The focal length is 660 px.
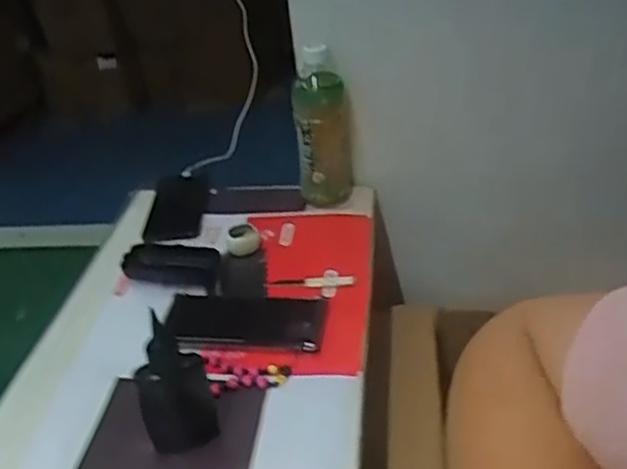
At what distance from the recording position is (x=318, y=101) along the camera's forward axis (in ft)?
2.471

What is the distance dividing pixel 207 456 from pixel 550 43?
0.404 metres

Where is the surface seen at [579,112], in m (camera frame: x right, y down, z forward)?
(0.201, -0.092, 0.496)

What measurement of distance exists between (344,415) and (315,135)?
0.364m

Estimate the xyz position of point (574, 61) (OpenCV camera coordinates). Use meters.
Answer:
(0.160, -0.106, 0.403)

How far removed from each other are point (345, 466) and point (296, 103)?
427 mm

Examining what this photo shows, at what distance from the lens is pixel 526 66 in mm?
390

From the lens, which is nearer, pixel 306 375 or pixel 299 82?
pixel 306 375

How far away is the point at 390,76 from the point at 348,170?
232 millimetres

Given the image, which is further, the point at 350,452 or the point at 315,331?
the point at 315,331

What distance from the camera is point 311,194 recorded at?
85.5 centimetres

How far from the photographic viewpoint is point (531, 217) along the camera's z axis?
0.688m

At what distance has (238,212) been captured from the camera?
857mm

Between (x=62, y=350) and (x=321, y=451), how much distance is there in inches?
13.25

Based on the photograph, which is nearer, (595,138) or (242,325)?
(595,138)

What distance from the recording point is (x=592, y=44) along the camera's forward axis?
1.249 feet

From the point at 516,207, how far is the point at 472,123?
18.8 centimetres

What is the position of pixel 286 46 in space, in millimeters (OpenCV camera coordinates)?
(-33, -236, 824)

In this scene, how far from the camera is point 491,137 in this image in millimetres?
532

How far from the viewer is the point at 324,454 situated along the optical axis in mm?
541

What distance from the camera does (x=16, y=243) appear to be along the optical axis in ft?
3.173

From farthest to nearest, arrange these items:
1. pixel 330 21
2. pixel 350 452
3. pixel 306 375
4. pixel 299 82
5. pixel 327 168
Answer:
pixel 327 168 → pixel 299 82 → pixel 330 21 → pixel 306 375 → pixel 350 452

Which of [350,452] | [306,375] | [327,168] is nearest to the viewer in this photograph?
[350,452]
